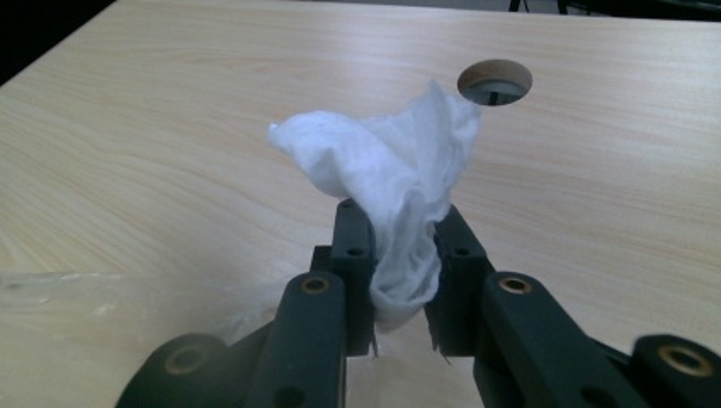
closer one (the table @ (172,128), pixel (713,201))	pixel (713,201)
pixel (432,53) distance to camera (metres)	0.290
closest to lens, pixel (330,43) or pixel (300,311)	pixel (300,311)
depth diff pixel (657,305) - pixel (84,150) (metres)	-0.159
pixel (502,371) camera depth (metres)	0.069
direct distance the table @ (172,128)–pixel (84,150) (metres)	0.085
